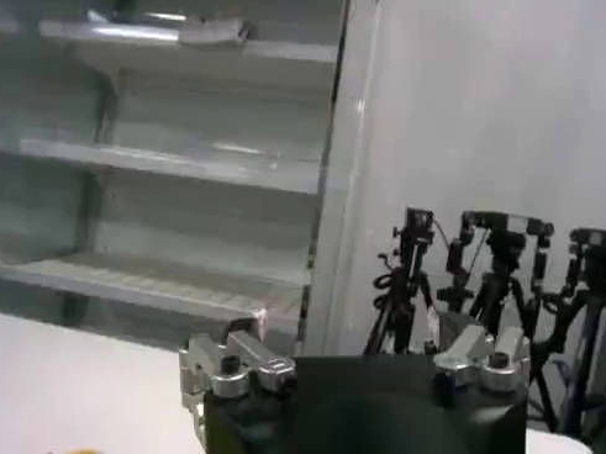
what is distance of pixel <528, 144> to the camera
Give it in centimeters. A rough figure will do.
145 cm
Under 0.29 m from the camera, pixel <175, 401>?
no
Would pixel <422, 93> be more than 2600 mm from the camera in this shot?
no
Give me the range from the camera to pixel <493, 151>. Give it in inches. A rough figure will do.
58 in
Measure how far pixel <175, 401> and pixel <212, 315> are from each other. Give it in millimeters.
612 mm
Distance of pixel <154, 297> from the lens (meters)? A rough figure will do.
1.14 m
